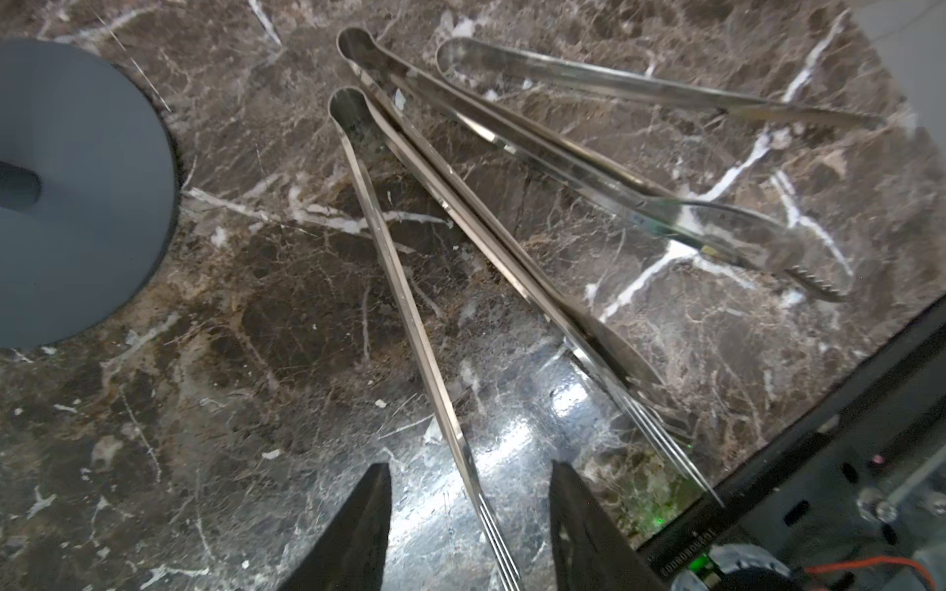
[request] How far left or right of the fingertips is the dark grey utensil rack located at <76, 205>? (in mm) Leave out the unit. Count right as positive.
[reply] -190
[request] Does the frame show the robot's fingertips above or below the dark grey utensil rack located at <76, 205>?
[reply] below
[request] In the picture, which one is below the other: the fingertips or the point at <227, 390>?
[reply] the fingertips
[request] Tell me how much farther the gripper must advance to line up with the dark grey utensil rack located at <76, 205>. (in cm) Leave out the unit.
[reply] 9.9
